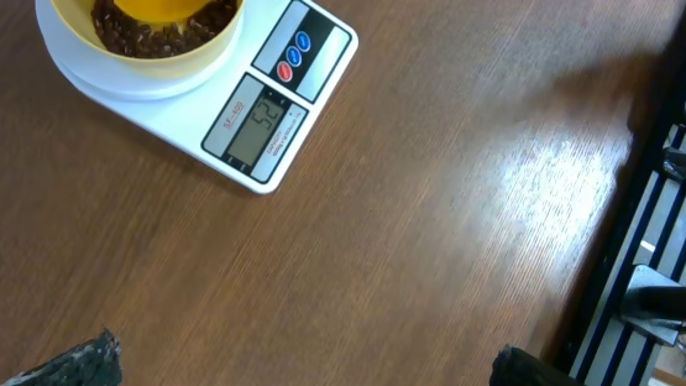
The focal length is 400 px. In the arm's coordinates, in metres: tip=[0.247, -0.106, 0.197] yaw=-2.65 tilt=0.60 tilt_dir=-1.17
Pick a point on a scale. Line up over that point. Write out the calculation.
Scale: at (235, 115)
Where the gripper would land: (293, 308)
Error right in the picture ≈ -0.045 m
Error up in the picture ≈ 0.141 m
Picture right, in the arm's axes = (cos(yaw), sin(yaw)) = (cos(-2.65), sin(-2.65)) = (-0.882, -0.472)
Picture up, in the arm's axes = (-sin(yaw), cos(yaw)) = (0.472, -0.882)
Move = error right * picture right + error up * picture up = -0.045 * (-0.882, -0.472) + 0.141 * (0.472, -0.882) = (0.106, -0.103) m
Goal = tip + move = (0.247, -0.106) + (0.106, -0.103) = (0.353, -0.209) m
Length of the move = sqrt(0.106^2 + (-0.103)^2) = 0.148 m
Lined up already (within 0.02 m)? 0.148 >= 0.02, so no
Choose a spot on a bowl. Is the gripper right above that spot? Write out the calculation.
Bowl: at (176, 67)
Where the gripper would land: (293, 308)
Error right in the picture ≈ -0.075 m
Error up in the picture ≈ 0.150 m
Picture right, in the arm's axes = (cos(yaw), sin(yaw)) = (cos(-2.65), sin(-2.65)) = (-0.882, -0.472)
Picture up, in the arm's axes = (-sin(yaw), cos(yaw)) = (0.472, -0.882)
Move = error right * picture right + error up * picture up = -0.075 * (-0.882, -0.472) + 0.150 * (0.472, -0.882) = (0.137, -0.097) m
Goal = tip + move = (0.247, -0.106) + (0.137, -0.097) = (0.384, -0.203) m
Length of the move = sqrt(0.137^2 + (-0.097)^2) = 0.168 m
Lined up (within 0.02 m)? 0.168 >= 0.02, so no
